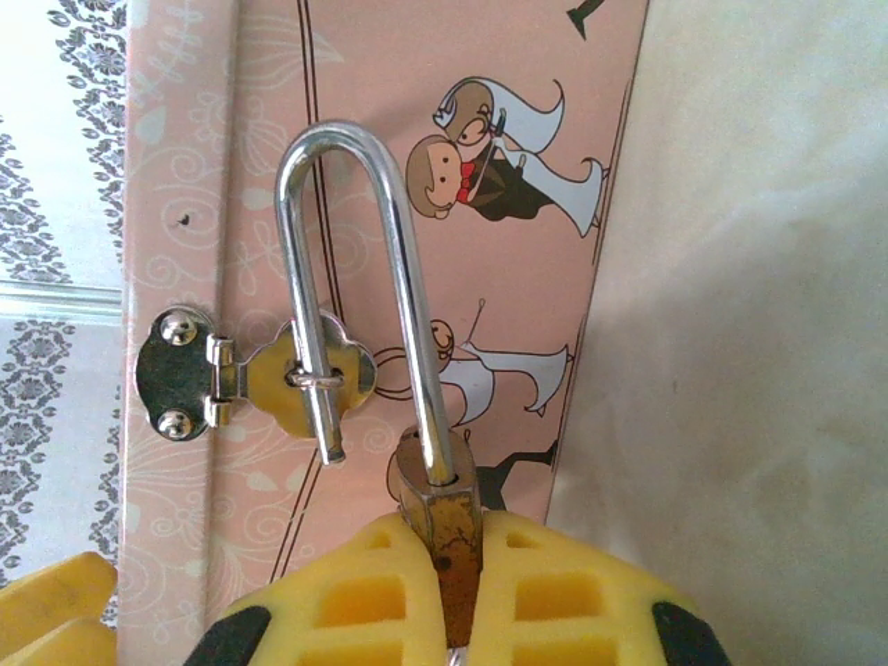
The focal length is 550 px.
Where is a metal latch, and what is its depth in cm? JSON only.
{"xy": [192, 378], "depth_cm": 9.7}
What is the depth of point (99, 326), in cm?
76.5
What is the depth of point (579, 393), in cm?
11.7
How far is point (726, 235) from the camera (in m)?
0.085
